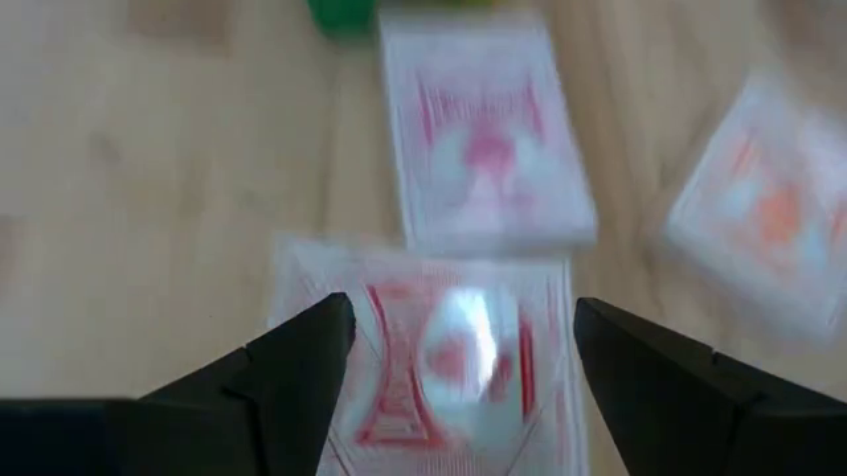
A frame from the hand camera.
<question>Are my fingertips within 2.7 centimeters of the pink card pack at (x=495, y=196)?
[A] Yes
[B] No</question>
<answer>B</answer>
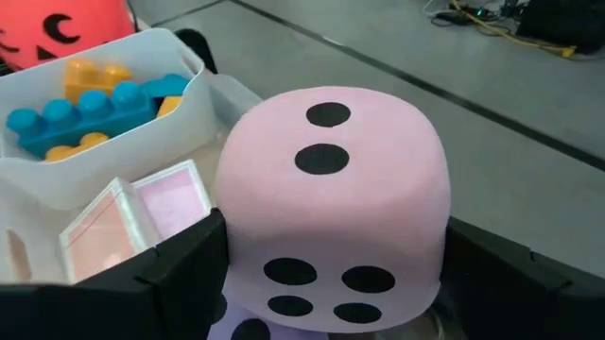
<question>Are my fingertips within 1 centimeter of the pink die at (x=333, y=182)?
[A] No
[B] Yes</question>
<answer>A</answer>
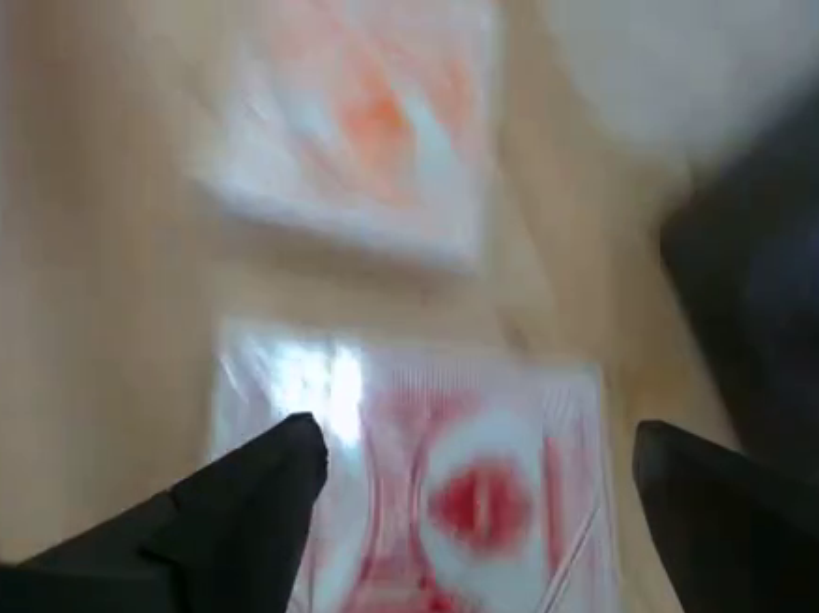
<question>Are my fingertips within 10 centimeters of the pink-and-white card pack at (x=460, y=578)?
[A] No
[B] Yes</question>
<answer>B</answer>
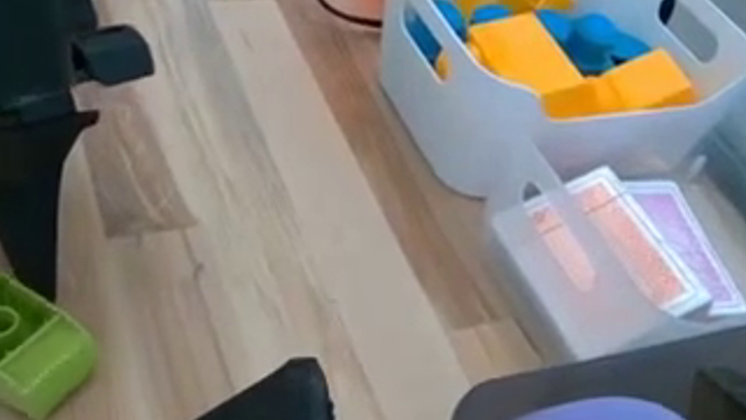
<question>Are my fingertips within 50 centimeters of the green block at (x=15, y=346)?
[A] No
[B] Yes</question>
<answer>B</answer>
